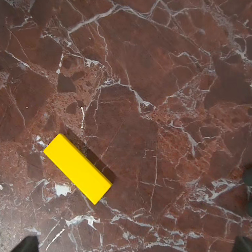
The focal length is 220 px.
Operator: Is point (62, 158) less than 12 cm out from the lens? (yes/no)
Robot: No.
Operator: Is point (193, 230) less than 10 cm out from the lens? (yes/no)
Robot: No.
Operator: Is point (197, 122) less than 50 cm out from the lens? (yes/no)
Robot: Yes.
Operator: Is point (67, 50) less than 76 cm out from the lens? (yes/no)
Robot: Yes.
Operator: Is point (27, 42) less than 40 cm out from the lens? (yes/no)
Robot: Yes.
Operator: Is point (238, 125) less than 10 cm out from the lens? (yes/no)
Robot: No.
